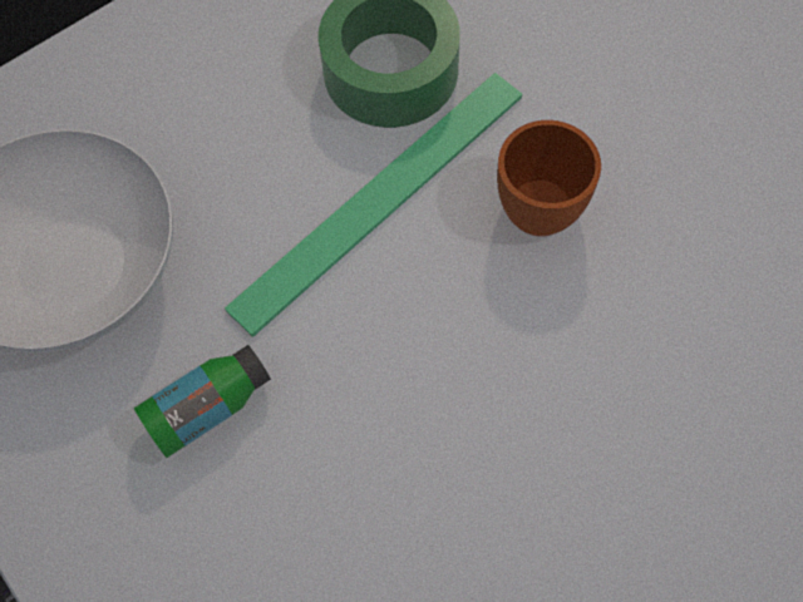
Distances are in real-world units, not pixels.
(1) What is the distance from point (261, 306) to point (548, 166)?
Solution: 10 in
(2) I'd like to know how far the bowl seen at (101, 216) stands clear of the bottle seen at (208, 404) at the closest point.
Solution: 2 in
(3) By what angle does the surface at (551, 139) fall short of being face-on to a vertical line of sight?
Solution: 87 degrees
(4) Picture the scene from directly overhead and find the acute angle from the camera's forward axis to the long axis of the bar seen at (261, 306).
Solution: 48 degrees
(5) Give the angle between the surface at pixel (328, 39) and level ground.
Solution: 0 degrees
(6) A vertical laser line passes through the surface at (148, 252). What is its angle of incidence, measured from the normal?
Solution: 36 degrees
